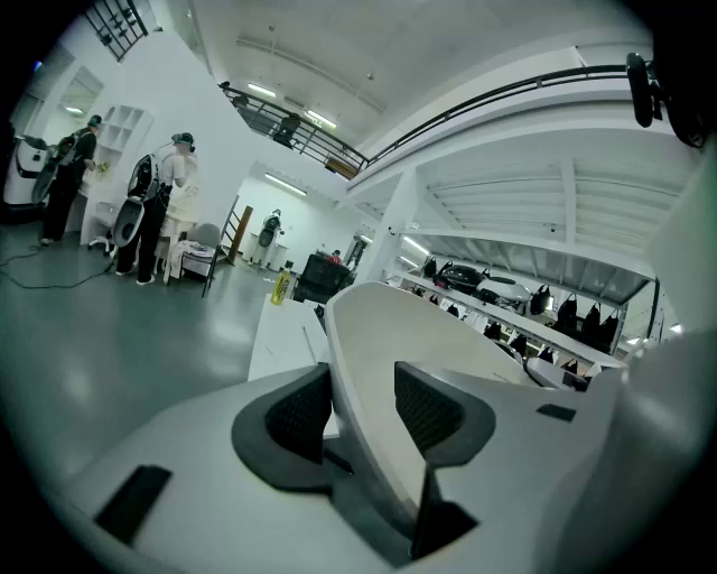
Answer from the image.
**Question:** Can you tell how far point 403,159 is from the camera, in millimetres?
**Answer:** 2010

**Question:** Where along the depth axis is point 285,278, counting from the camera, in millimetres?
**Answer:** 716

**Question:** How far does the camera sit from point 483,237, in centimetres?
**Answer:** 95.2

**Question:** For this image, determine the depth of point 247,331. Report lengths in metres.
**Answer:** 1.617

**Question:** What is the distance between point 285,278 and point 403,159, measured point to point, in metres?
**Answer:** 2.355

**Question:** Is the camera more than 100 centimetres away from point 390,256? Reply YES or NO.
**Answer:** YES

